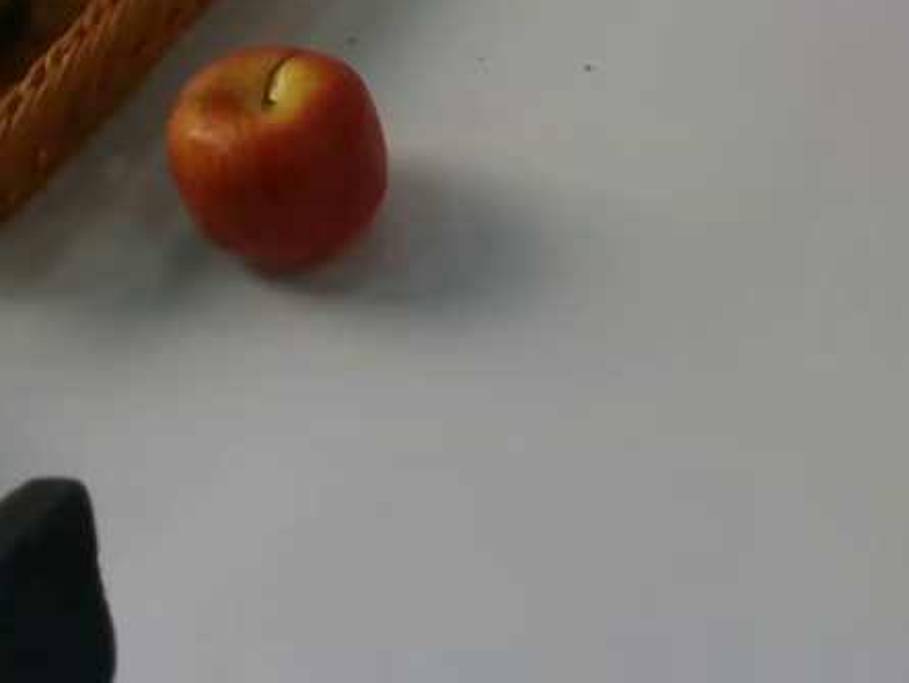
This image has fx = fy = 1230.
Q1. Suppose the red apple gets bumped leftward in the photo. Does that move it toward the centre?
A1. no

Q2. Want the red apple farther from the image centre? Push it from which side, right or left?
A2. right

